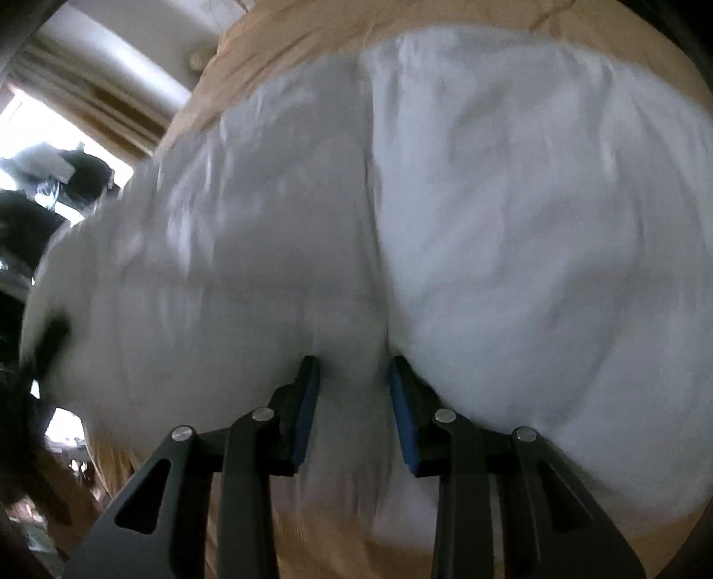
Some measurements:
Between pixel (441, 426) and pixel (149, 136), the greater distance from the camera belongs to pixel (149, 136).
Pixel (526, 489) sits 4 cm from the camera.
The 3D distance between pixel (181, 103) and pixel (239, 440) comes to 202 cm.
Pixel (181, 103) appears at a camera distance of 120 cm.
